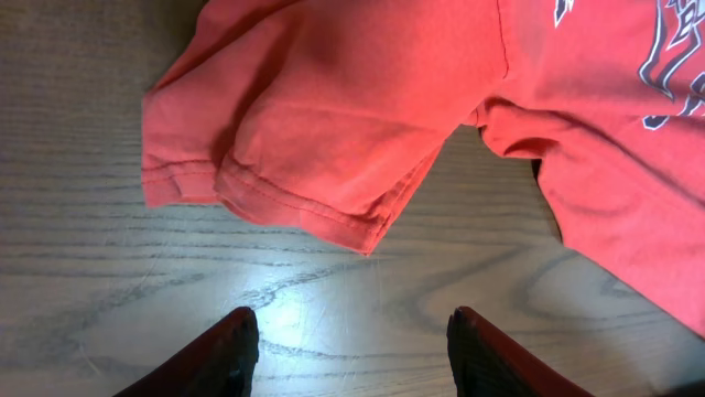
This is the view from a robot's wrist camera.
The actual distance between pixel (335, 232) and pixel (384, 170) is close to 4.5 cm.
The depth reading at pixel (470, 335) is 8.1 cm.
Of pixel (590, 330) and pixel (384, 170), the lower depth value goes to pixel (384, 170).
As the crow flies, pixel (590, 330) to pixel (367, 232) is 25.0 cm.
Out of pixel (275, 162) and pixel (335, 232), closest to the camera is pixel (275, 162).
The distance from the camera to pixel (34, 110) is 15.2 cm.
